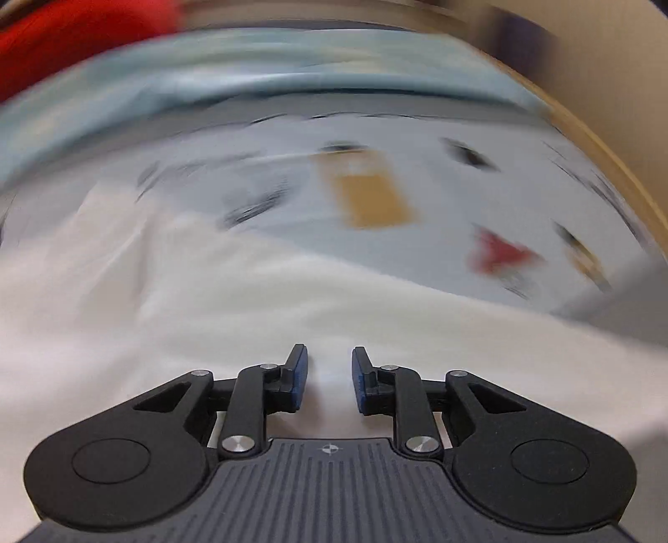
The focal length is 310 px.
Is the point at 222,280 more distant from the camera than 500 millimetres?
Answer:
no
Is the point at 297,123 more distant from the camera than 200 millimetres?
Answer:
yes
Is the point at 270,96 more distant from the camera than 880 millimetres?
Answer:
no
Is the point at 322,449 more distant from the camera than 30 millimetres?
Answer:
yes
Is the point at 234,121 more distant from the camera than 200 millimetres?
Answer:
yes
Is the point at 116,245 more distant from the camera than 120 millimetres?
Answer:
yes
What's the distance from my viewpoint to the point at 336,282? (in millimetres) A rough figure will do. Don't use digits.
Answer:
two hundred twenty-six millimetres
